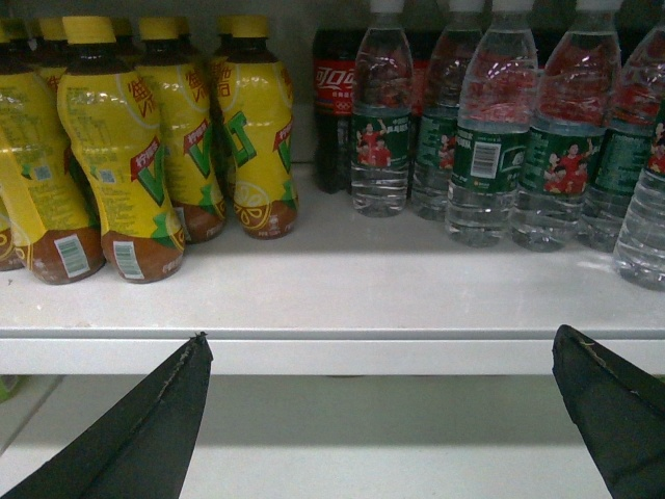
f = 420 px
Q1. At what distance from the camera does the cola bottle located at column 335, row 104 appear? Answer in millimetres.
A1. About 467 millimetres

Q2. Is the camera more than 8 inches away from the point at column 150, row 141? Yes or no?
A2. Yes

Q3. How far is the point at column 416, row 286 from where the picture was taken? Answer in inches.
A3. About 14.3 inches

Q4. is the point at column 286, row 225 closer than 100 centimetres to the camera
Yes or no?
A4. Yes

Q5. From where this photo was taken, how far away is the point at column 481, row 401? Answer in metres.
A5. About 0.563 metres

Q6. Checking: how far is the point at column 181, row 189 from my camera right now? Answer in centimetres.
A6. About 39.0 centimetres

